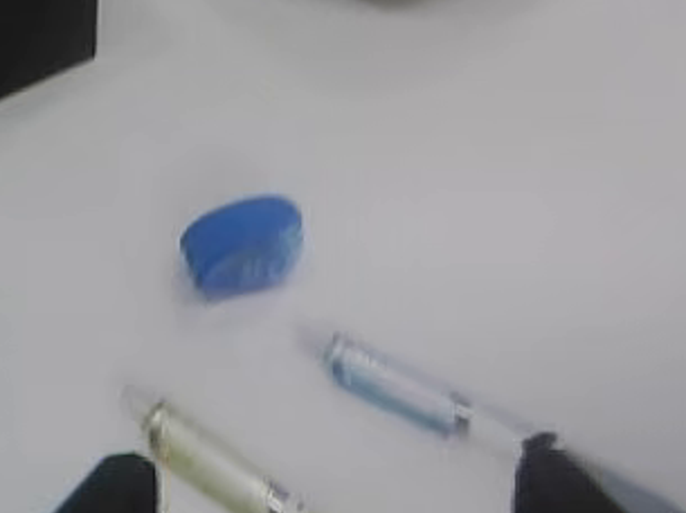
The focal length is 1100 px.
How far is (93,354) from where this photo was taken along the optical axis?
0.350 m

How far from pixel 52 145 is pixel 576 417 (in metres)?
0.205

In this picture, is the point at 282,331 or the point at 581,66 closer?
the point at 282,331

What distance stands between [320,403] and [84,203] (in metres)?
0.107

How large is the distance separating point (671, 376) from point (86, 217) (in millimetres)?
211

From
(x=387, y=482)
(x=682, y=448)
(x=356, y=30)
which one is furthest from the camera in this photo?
(x=356, y=30)

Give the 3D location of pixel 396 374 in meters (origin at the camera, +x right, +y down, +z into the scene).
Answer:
(0.017, 0.038, 0.360)

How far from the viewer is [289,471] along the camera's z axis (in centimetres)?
34.3

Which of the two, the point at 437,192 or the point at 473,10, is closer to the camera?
the point at 437,192

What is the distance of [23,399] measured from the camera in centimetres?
33.8

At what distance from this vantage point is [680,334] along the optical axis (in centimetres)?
40.5

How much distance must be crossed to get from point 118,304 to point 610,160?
0.671 ft

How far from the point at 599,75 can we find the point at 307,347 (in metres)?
0.189

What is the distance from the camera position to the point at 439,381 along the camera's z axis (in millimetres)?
371

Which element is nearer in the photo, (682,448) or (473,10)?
(682,448)

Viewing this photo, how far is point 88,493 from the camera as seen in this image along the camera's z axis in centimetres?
10.6

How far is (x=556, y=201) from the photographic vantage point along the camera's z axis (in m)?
0.426

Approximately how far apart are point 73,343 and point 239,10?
0.533 feet

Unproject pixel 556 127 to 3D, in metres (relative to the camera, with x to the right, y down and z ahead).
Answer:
(0.086, -0.052, 0.447)

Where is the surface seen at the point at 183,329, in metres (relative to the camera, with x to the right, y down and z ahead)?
(-0.052, 0.024, 0.362)

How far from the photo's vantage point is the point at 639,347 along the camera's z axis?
1.305 ft

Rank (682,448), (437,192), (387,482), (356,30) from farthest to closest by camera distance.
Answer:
(356,30)
(437,192)
(682,448)
(387,482)

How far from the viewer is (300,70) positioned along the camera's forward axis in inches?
17.02
